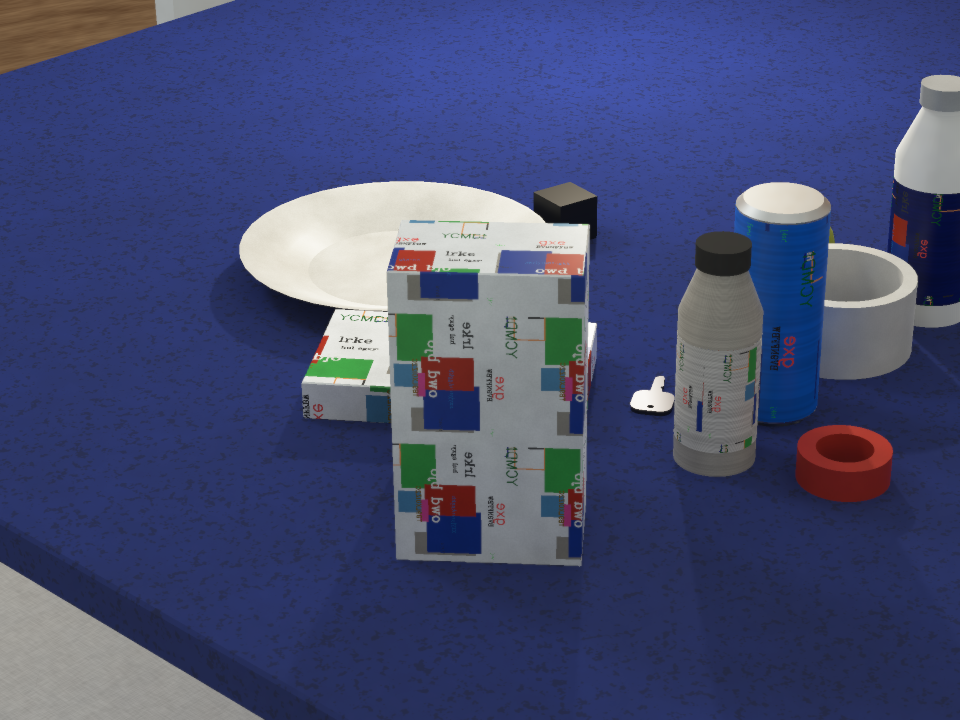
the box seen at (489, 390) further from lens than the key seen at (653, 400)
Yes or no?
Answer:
No
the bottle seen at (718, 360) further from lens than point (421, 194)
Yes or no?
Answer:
No
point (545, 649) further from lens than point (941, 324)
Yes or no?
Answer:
No
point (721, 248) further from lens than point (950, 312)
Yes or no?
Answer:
No
